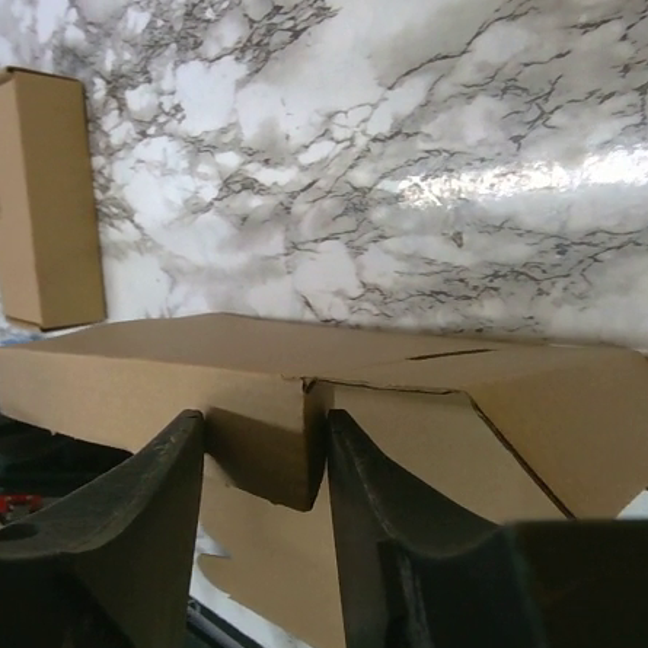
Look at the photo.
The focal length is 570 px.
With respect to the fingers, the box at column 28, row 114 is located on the left.
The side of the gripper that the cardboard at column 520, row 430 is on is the right.
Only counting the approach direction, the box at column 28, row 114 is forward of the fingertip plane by 0.295 m.
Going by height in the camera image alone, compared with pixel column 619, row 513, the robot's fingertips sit higher.
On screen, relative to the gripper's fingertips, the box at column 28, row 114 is higher.
